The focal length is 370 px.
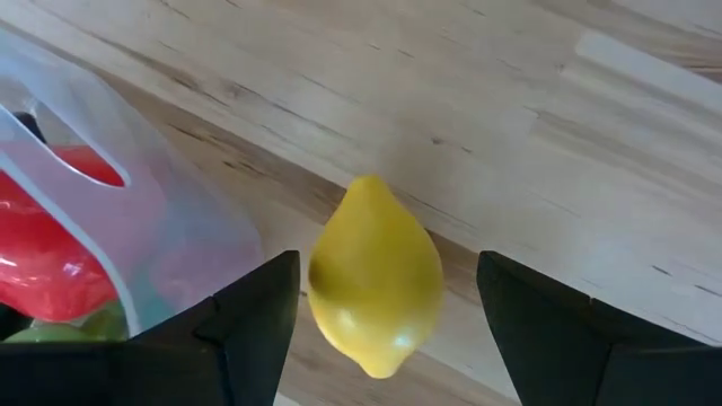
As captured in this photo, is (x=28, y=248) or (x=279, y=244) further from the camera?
(x=279, y=244)

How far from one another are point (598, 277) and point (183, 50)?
0.18 metres

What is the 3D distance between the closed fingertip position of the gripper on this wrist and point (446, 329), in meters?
0.05

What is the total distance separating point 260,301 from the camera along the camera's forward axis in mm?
74

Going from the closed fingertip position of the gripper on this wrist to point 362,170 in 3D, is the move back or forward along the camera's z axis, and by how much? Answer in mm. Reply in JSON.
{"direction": "forward", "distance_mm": 31}

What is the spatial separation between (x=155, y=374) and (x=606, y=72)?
153 millimetres

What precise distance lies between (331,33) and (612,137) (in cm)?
10.9

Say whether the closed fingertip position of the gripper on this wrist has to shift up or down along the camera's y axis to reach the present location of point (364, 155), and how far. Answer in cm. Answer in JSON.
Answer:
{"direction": "up", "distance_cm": 3.9}

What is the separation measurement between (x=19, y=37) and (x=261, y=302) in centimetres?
17.8

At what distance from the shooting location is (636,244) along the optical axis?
5.04 inches

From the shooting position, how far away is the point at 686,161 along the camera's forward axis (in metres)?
0.12

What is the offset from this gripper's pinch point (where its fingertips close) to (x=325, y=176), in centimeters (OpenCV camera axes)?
(-2.5, -3.1, 3.3)

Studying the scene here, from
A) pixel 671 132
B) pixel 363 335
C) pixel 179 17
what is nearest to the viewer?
pixel 363 335

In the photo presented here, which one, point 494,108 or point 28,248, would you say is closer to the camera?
point 28,248

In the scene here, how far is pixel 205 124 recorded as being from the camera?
5.83 inches

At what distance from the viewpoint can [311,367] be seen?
0.15m

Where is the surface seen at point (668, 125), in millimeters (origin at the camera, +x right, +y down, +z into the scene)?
(105, -28, 124)

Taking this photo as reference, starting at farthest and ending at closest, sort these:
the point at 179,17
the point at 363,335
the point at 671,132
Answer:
1. the point at 179,17
2. the point at 671,132
3. the point at 363,335

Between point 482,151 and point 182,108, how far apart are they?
0.12 m

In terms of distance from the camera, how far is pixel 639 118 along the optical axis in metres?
0.12

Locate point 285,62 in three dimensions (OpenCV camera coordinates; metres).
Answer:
(-0.030, -0.056, 0.142)

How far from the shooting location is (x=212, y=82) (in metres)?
0.15

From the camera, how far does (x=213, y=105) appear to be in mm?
147

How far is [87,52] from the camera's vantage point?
0.15m

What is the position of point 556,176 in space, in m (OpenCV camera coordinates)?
(0.069, -0.011, 0.131)

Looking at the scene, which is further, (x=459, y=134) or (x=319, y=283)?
(x=459, y=134)

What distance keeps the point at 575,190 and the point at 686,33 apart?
62mm
